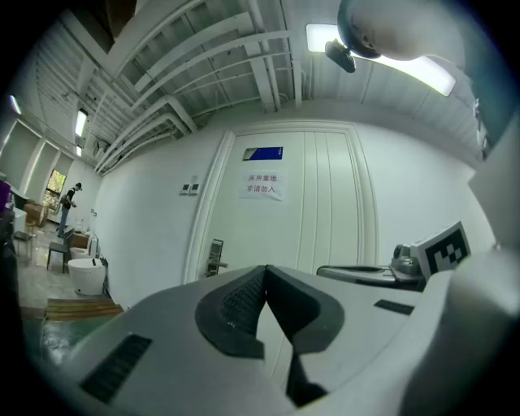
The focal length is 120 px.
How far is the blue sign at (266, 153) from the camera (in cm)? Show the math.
Actual span ≈ 28.2 cm
Edges: (243, 154), (282, 153)
Span in the image = sqrt((282 - 243)^2 + (154 - 153)^2) = 39 px
Distance = focal length * actual span / span in the image = 120 * 28.2 / 39 = 86.8 cm
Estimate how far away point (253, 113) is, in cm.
105.5
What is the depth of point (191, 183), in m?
0.915
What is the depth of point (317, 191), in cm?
65.9
